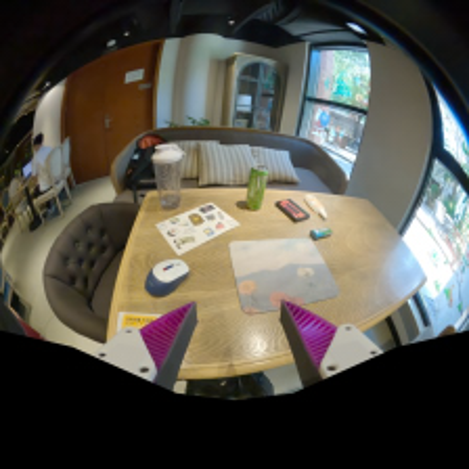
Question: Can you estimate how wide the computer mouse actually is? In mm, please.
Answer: ~67 millimetres

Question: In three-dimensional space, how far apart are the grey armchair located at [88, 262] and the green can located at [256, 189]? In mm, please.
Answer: ~756 millimetres

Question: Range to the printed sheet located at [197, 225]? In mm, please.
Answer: ~545 millimetres

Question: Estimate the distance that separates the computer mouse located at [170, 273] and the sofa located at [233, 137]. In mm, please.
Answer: ~1470 millimetres

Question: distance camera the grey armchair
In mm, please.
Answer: ~596 millimetres

